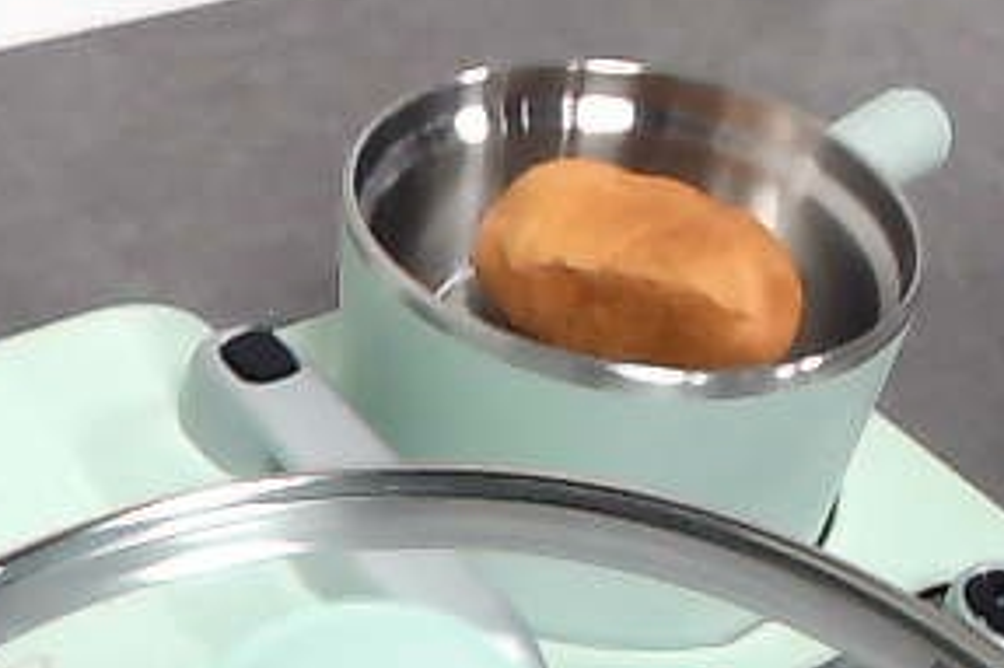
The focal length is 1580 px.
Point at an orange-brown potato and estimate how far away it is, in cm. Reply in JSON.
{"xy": [638, 264], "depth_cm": 41.8}
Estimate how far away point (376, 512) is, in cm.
19.5
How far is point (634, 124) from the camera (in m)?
0.491
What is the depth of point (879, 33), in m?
0.830
